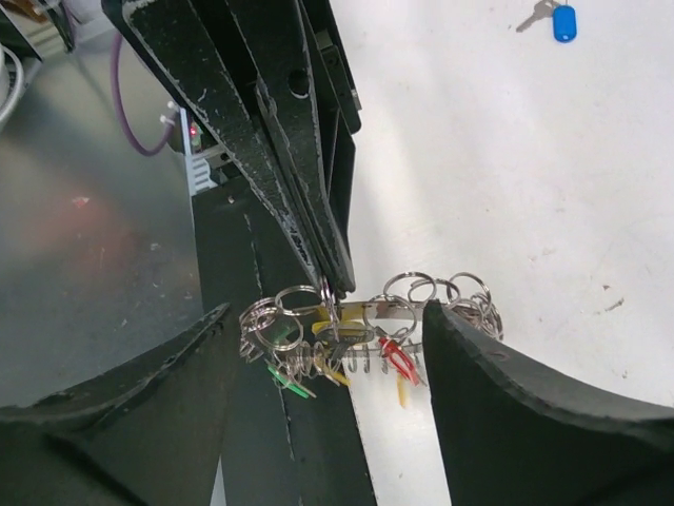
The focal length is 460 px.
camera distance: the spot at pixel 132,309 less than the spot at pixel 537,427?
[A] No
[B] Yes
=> [A] No
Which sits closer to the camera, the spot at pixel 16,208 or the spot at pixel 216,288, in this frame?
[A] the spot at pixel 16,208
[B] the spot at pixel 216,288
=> [B] the spot at pixel 216,288
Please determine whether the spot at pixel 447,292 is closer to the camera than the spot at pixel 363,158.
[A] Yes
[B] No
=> [A] Yes
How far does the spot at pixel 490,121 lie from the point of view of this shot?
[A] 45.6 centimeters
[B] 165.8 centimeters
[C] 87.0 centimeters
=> [A] 45.6 centimeters
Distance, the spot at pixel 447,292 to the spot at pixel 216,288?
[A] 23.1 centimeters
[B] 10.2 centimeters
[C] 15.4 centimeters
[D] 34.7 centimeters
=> [A] 23.1 centimeters
